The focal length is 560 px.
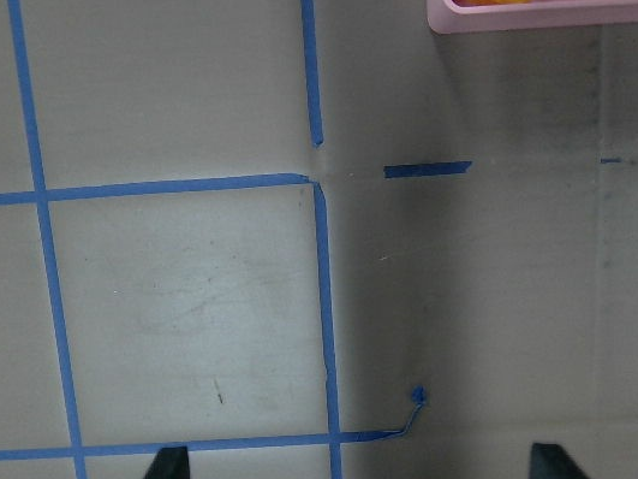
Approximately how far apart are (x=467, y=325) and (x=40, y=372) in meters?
0.389

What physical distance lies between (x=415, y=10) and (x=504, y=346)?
0.972 feet

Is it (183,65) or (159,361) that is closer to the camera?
(183,65)

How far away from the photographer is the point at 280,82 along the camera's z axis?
46.6cm

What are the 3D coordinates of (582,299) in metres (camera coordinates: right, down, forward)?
(0.231, 0.052, 0.488)

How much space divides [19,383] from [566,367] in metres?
0.497

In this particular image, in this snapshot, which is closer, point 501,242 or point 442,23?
point 442,23

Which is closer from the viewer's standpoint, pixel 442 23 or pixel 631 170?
pixel 442 23

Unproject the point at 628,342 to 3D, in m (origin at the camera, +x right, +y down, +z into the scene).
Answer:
(0.276, 0.091, 0.493)

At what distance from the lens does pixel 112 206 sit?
483 mm

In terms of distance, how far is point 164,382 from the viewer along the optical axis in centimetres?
50.5

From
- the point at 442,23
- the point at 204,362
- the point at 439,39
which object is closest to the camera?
the point at 442,23

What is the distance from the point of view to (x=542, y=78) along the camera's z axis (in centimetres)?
46.2

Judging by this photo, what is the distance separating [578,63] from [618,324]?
0.228 meters

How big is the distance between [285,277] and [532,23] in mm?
280

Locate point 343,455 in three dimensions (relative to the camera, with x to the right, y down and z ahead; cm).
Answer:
(2.2, 20.0, 51.3)

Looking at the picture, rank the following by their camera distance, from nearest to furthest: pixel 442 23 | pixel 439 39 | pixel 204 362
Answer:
pixel 442 23 → pixel 439 39 → pixel 204 362

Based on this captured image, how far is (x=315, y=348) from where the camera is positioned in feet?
1.635

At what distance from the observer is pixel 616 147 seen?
0.469m

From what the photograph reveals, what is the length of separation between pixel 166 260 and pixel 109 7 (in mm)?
213

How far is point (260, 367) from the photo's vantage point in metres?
0.502

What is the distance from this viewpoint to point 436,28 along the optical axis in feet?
1.449

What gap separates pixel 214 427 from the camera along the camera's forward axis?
51.1cm
